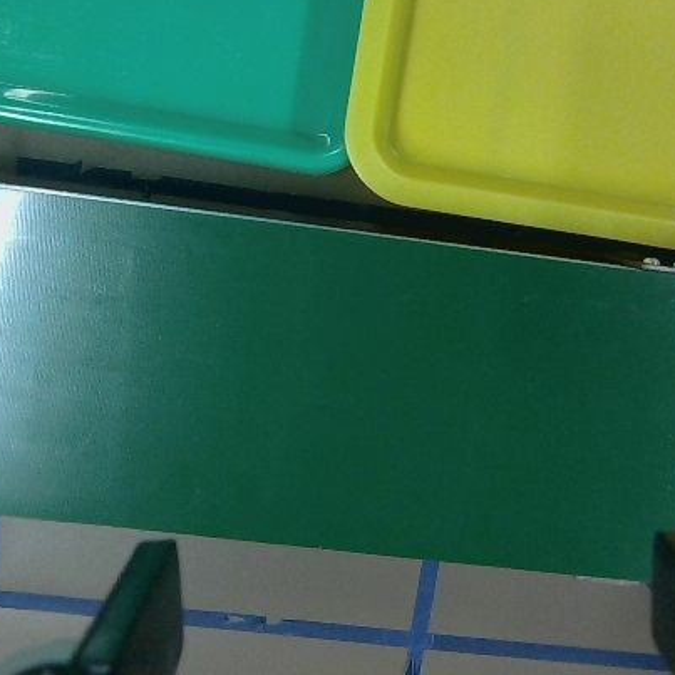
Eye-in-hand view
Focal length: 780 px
Query: What distance is the conveyor belt at (319, 374) from the robot's fingertips? (in millimeters)
Result: Approximately 200 mm
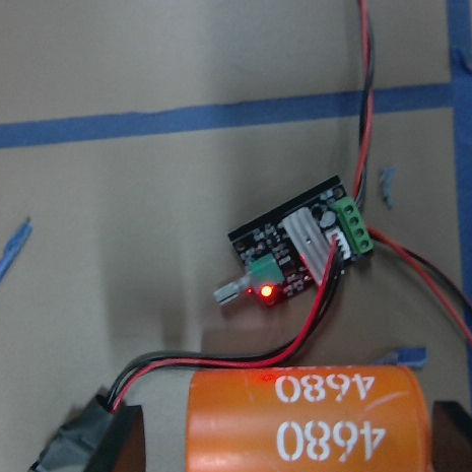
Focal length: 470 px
Query: What distance is the controller board at (300, 249) from the robot's fingertips? (in millimeters)
Result: Approximately 61 mm
